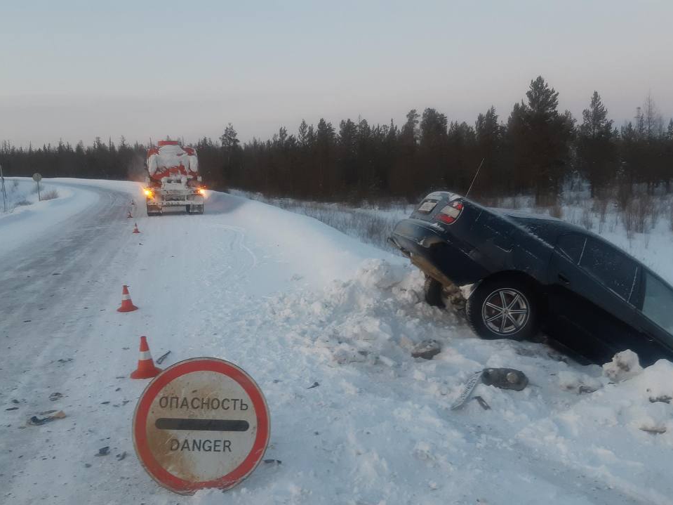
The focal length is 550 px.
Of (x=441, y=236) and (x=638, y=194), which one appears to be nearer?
(x=441, y=236)

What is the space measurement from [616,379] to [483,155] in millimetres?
40383

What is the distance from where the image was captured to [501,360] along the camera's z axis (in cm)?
532

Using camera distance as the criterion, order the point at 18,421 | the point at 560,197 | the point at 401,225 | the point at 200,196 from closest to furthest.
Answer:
the point at 18,421 < the point at 401,225 < the point at 200,196 < the point at 560,197

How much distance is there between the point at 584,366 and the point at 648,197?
27338 mm

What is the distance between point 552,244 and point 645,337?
4.18 ft

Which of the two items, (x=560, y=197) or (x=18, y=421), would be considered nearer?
(x=18, y=421)

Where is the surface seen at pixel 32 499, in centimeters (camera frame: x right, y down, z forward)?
(-182, 148, 319)

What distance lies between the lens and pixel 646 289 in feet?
19.3

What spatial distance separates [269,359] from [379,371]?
1.10 m

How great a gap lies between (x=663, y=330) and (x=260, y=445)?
451 cm

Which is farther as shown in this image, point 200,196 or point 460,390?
point 200,196

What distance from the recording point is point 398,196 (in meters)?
45.2

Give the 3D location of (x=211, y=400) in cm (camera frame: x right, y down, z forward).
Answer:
(-75, 88, 324)

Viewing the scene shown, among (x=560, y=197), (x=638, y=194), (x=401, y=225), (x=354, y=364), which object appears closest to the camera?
(x=354, y=364)

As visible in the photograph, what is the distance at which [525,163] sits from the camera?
138 feet

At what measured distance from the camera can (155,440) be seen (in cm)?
321

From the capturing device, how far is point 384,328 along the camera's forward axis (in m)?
6.04

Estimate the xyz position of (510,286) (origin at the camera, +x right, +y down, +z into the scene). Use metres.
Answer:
(1.82, 0.35, 5.92)

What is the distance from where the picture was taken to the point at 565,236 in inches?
235

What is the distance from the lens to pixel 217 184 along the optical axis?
5286cm

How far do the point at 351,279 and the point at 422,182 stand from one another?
3802 cm

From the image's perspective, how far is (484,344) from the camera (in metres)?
5.78
